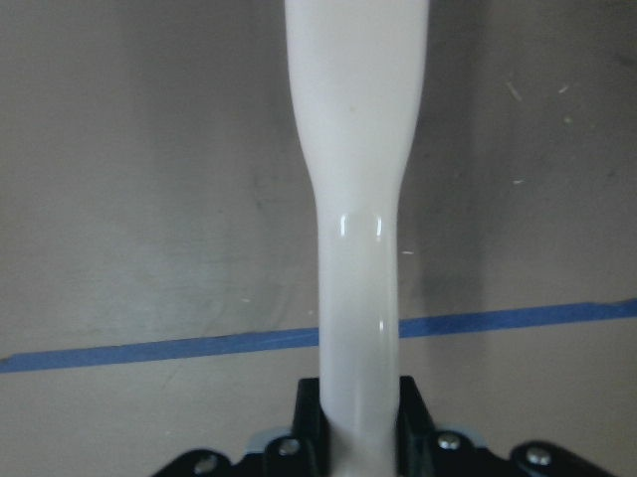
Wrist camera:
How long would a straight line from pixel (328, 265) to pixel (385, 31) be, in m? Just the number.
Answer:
0.069
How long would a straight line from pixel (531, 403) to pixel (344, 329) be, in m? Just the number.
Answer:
0.151
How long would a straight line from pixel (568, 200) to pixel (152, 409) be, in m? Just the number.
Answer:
0.228
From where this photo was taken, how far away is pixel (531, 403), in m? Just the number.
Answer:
0.234
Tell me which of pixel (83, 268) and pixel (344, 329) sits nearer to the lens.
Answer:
pixel (344, 329)
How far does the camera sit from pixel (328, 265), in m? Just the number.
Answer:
0.139
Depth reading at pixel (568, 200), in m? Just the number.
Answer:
0.209
